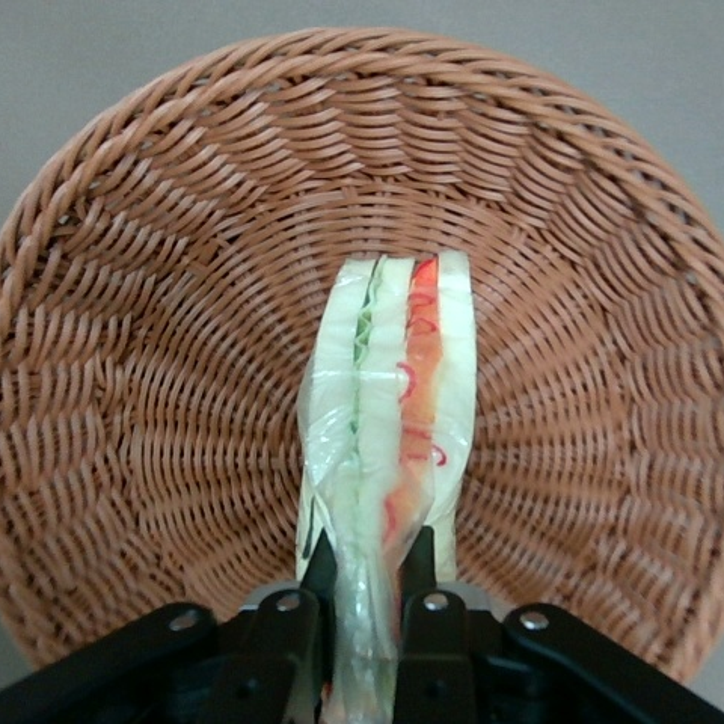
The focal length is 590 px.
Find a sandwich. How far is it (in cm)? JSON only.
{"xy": [389, 424], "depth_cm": 16.1}
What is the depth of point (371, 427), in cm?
16.0
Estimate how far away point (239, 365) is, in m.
0.248
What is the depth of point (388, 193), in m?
0.236
